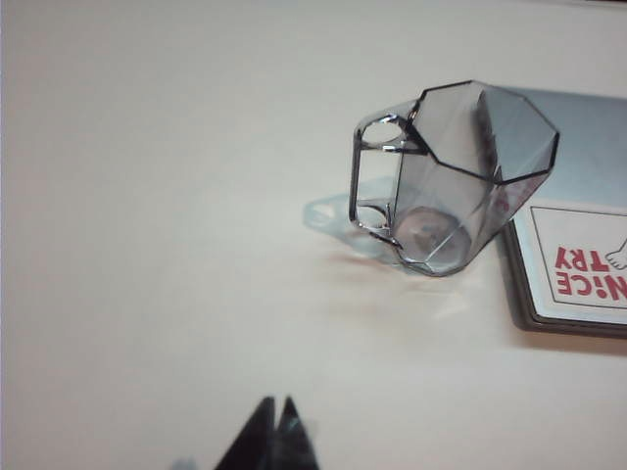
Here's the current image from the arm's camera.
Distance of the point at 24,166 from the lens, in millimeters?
335 mm

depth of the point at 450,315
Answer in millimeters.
287 mm

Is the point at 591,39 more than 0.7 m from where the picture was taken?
no

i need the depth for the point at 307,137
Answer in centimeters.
37.3 cm

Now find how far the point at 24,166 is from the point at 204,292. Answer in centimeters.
17.8 cm

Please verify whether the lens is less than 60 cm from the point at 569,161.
yes

